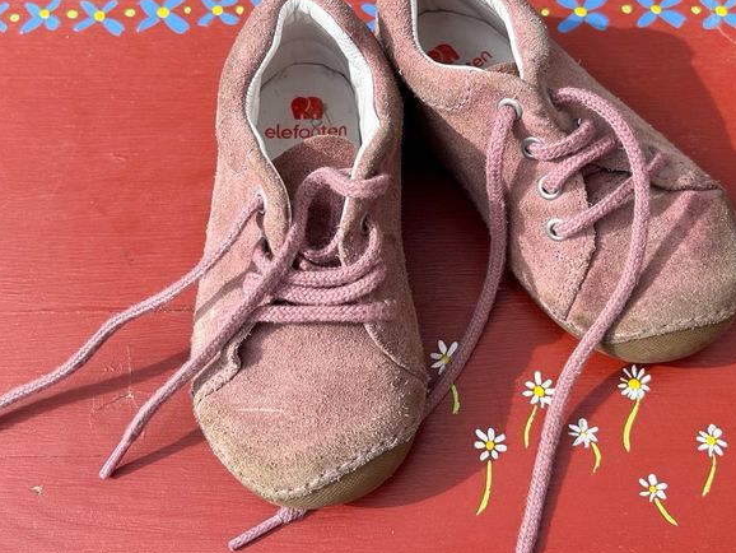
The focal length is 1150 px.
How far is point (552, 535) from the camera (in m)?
0.309
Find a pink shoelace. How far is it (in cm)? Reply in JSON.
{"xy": [262, 300], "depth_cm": 30.0}
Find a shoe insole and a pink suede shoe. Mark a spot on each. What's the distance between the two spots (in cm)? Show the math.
Shoe insole: at (306, 107), depth: about 33.9 cm
Pink suede shoe: at (560, 176), depth: about 31.3 cm
Difference in the image plane: about 7.6 cm
Depth difference = 33.9 - 31.3 = 2.6 cm
Distance = sqrt(difference in the image plane^2 + depth difference^2) = sqrt(7.6^2 + 2.6^2) = 8.0 cm
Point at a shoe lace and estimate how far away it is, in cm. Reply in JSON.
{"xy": [558, 228], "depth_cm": 31.6}
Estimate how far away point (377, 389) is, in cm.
29.7
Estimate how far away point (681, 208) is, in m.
0.317
